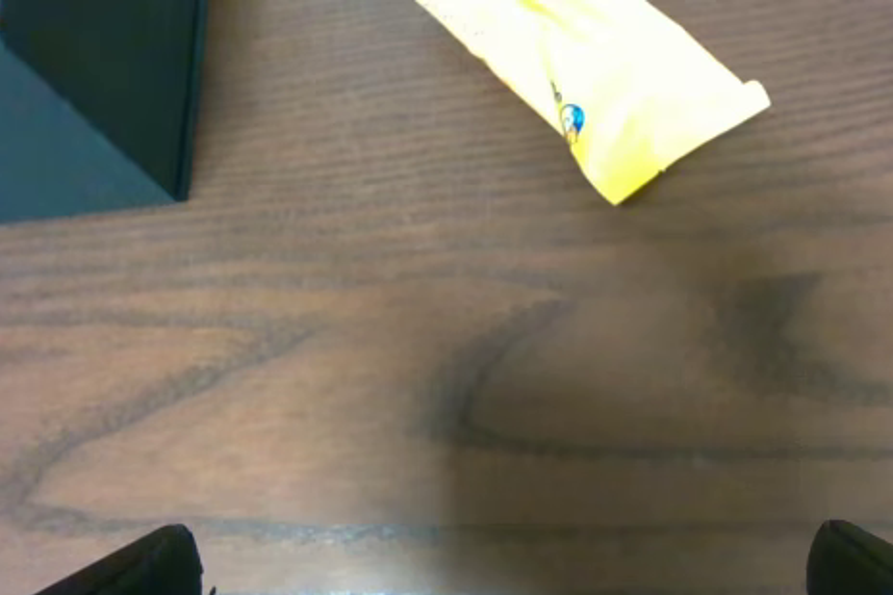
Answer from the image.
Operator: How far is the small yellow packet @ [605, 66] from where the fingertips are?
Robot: Looks like 6.1 inches.
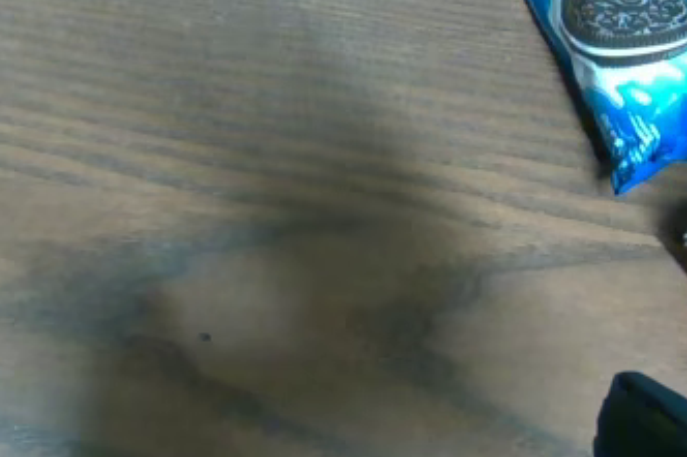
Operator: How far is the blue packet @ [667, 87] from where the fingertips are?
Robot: Looks like 6.4 inches.
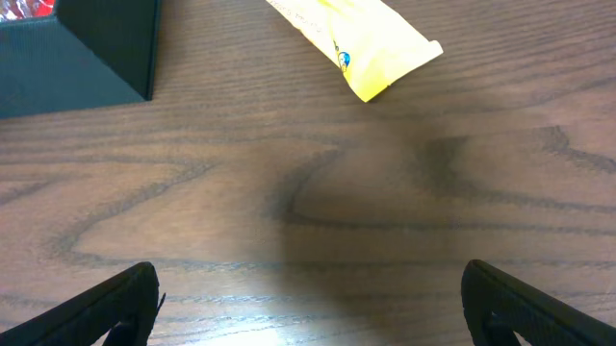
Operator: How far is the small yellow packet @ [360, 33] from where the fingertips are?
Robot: Looks like 6.1 inches.
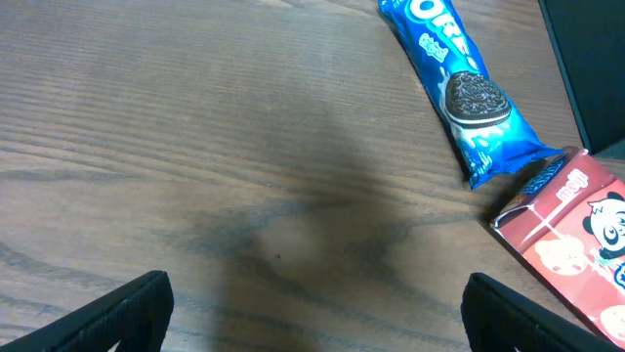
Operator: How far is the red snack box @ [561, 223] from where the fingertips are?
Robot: Looks like 6.3 inches.
